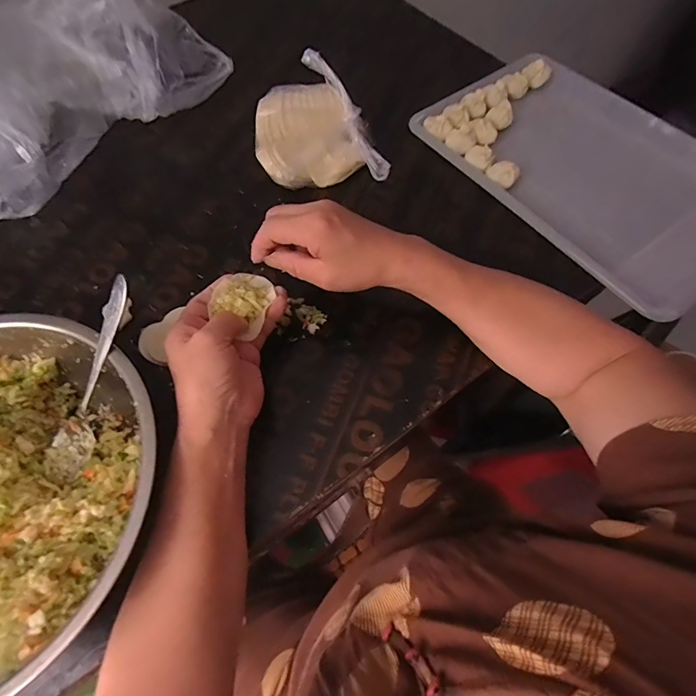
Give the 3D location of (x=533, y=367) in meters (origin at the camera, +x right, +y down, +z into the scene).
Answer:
(0.159, 0.017, 0.339)

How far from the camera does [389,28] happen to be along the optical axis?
0.592 metres

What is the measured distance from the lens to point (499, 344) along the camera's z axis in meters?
0.345

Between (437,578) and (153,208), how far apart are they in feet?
1.529

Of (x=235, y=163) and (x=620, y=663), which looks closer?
(x=620, y=663)

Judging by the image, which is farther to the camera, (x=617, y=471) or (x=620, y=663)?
(x=617, y=471)

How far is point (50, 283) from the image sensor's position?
418 mm

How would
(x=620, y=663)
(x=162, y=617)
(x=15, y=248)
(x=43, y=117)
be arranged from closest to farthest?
1. (x=620, y=663)
2. (x=162, y=617)
3. (x=15, y=248)
4. (x=43, y=117)

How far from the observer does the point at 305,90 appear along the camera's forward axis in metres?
0.457

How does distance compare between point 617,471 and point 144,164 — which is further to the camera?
point 144,164

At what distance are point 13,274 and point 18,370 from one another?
165 millimetres

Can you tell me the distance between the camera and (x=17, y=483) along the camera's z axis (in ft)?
0.992

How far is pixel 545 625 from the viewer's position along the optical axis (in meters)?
0.206

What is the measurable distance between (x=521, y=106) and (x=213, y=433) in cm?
54.8

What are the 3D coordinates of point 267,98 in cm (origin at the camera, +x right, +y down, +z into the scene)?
(-9.4, -29.0, 46.1)

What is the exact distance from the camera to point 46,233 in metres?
0.447

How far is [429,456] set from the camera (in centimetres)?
55.0

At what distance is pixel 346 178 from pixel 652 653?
1.541ft

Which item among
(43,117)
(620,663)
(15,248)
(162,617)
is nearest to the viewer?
(620,663)

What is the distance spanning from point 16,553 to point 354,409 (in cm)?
25.7

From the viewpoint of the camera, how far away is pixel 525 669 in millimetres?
190

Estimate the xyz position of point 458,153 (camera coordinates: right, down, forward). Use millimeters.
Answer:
(129, -227, 462)

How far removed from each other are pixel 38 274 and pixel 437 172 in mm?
457
